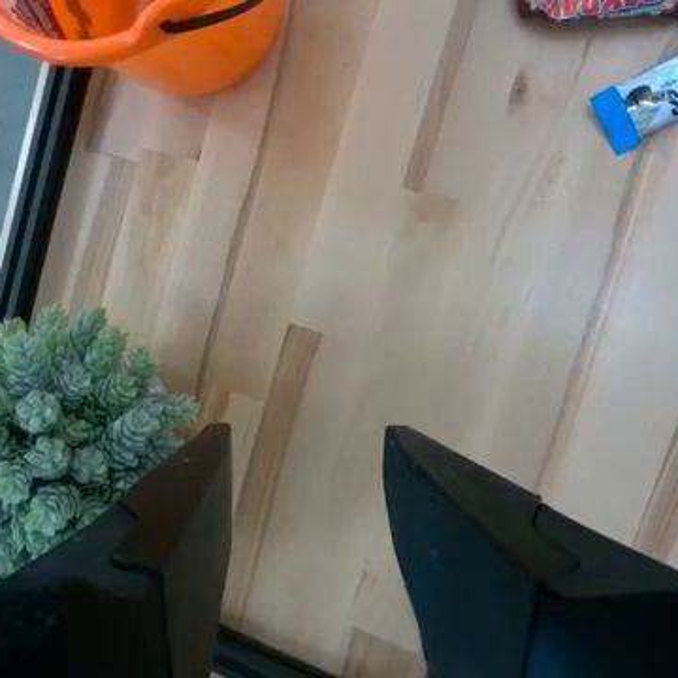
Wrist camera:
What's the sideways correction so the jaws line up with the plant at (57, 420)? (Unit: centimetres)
10.7 left
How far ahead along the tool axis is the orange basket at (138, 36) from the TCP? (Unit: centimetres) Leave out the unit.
19.2
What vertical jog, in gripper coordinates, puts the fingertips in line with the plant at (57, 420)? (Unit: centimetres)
8.1 down
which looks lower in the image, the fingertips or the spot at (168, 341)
the fingertips
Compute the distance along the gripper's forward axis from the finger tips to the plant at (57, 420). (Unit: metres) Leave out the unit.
0.170
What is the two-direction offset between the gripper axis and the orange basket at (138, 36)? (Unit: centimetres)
6.0 left; 9.1 up
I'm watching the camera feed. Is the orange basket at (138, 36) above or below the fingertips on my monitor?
above
